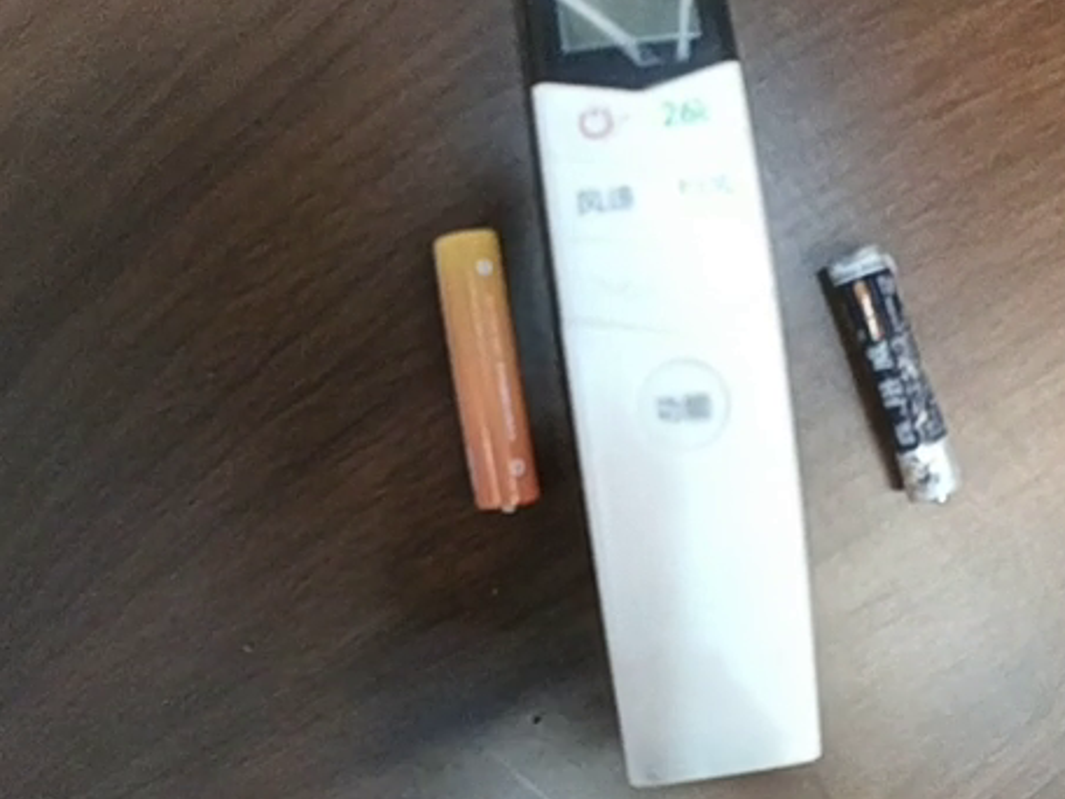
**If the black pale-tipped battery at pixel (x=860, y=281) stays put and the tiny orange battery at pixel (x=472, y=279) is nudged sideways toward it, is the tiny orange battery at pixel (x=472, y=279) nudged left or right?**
right

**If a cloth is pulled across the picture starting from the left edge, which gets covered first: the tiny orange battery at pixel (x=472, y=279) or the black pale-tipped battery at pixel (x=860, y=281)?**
the tiny orange battery

